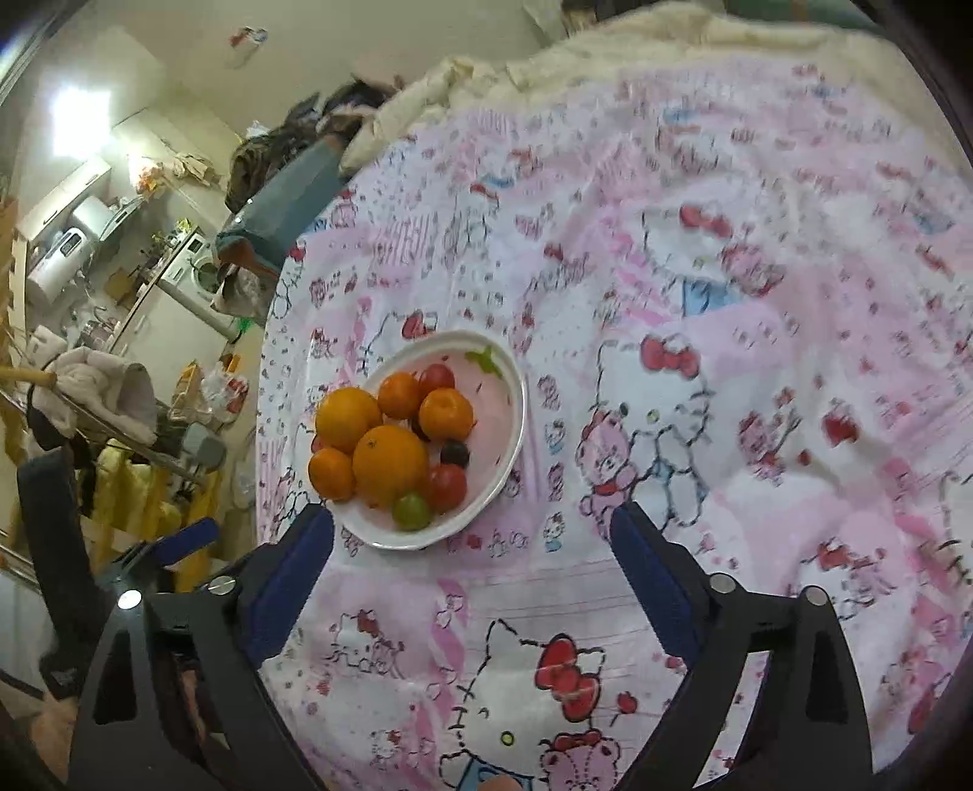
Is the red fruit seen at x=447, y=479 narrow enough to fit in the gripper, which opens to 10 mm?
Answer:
no
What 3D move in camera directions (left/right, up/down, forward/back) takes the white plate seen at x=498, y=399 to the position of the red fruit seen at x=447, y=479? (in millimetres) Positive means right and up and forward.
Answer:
(-38, -57, -33)
